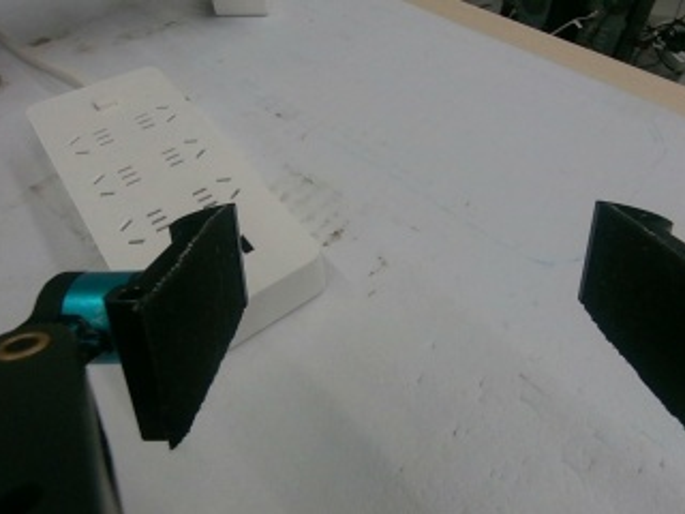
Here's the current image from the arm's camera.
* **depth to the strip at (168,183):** 26.0 cm
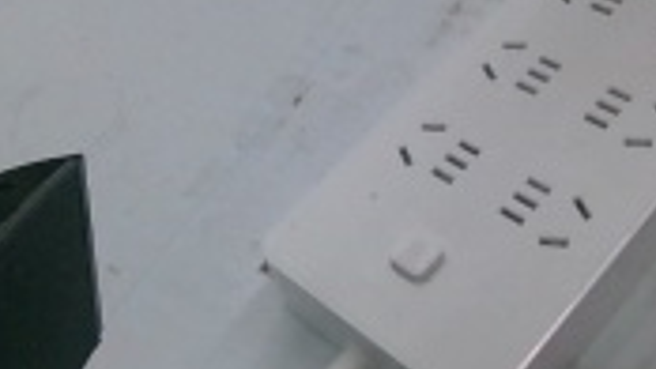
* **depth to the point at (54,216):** 9.4 cm
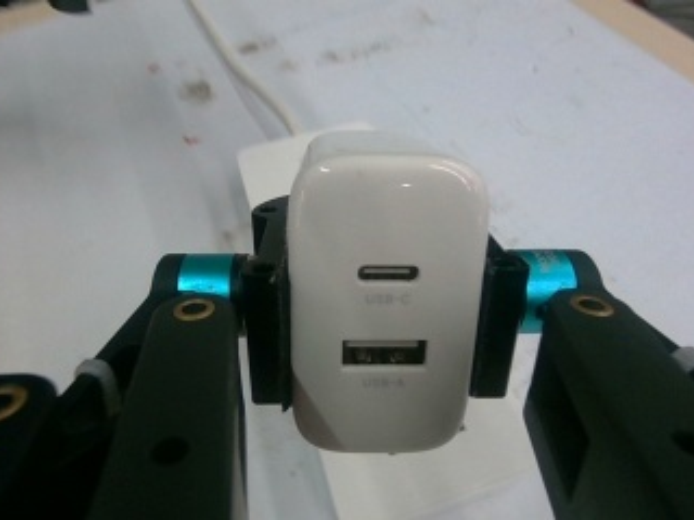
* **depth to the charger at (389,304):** 8.5 cm
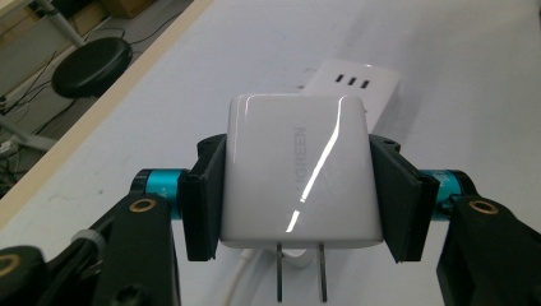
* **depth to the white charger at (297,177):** 7.8 cm
